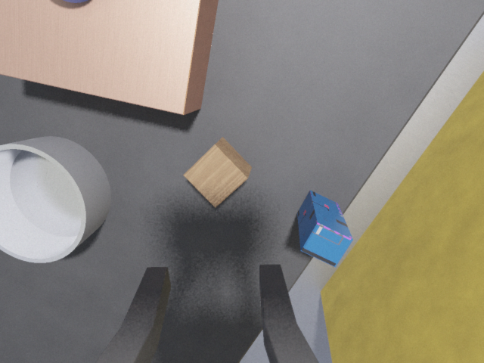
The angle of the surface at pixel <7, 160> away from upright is 2 degrees.
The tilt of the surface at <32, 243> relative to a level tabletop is 89 degrees.
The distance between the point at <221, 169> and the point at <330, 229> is 81 millimetres.
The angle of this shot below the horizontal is 72 degrees.
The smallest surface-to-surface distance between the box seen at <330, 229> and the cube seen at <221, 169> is 47 millimetres.
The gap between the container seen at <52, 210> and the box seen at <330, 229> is 150 millimetres.
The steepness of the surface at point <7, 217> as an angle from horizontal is 88 degrees.
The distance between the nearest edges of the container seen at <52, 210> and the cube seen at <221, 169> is 72 millimetres.
